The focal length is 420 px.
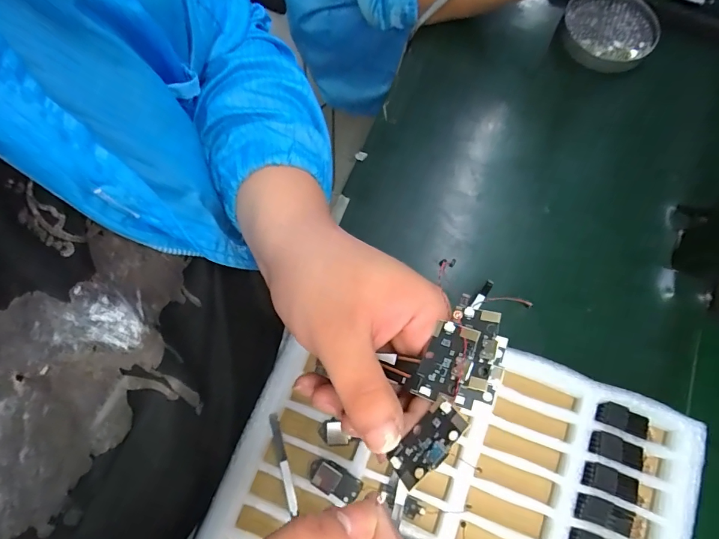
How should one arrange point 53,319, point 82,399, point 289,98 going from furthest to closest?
point 289,98, point 82,399, point 53,319

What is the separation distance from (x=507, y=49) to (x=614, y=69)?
0.437ft

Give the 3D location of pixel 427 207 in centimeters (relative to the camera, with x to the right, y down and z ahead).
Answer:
(7.5, -6.7, 46.2)

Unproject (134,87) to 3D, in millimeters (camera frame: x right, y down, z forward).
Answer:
(-113, -91, 212)

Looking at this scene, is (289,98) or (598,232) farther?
(598,232)

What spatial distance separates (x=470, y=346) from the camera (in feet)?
0.61

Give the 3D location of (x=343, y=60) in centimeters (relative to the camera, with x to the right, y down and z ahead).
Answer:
(-3.0, -38.7, 78.1)

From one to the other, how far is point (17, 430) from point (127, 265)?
3.49 inches

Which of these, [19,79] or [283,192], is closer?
[19,79]

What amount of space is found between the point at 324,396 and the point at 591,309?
34.4 centimetres

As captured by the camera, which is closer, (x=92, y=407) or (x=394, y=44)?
(x=92, y=407)

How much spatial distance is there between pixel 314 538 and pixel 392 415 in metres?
0.05

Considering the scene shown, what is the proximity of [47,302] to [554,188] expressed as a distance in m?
0.48

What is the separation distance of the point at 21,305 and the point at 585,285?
0.47 m

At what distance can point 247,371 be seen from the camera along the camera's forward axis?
32.7 cm

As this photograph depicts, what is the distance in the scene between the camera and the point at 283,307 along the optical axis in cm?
20.9

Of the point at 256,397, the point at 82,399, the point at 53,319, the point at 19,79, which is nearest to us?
the point at 19,79

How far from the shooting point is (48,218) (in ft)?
0.60

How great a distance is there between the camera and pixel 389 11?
500mm

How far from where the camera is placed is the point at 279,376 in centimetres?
34.2

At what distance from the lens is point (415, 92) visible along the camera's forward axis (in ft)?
1.85

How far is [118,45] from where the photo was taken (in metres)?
0.20

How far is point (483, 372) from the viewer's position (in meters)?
0.18
